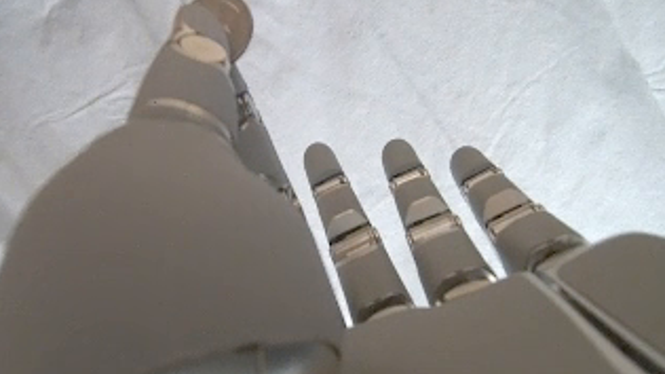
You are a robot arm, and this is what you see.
Query: How far is it from point (549, 121) over to point (269, 119)?
1: 29.6 centimeters
2: 56.8 centimeters
Result: 1
Query: camera to point (28, 144) distance pls
1: 82.0 centimeters
2: 16.2 centimeters
3: 27.8 centimeters
4: 47.8 centimeters
Result: 4
Query: In three-dimensional space, how far apart are point (568, 201) and point (585, 11)?
1: 39.0 centimeters
2: 17.8 centimeters
Result: 2
Query: Calculate the distance from point (395, 60) to point (5, 212).
1: 44.1 centimeters
2: 28.5 centimeters
Result: 1
